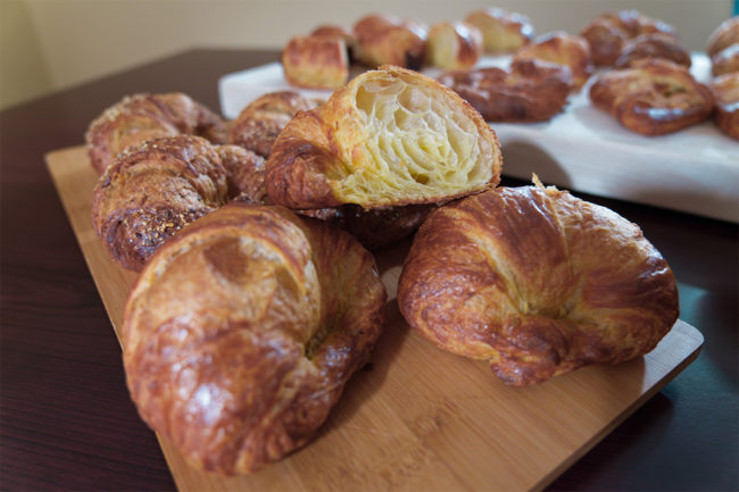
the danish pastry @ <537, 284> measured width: 125 mm.
